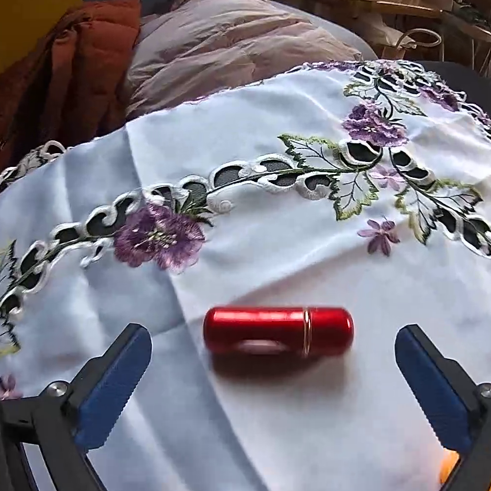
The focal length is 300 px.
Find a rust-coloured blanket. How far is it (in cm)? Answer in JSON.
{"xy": [34, 101], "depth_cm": 31.6}
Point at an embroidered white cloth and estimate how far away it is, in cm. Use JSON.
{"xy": [279, 169], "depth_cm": 21.7}
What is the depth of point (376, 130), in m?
0.252
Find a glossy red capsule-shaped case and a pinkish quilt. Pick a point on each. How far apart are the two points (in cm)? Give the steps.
Glossy red capsule-shaped case: pixel (278, 330), depth ~ 13.4 cm
Pinkish quilt: pixel (221, 36), depth ~ 35.6 cm
Offset in the image plane ~ 33.7 cm
Depth offset = 35.6 - 13.4 = 22.2 cm
Distance = sqrt(offset in the image plane**2 + depth offset**2) = sqrt(33.7**2 + 22.2**2) = 40.4 cm
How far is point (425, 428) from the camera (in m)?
0.121
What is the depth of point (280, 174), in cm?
21.5
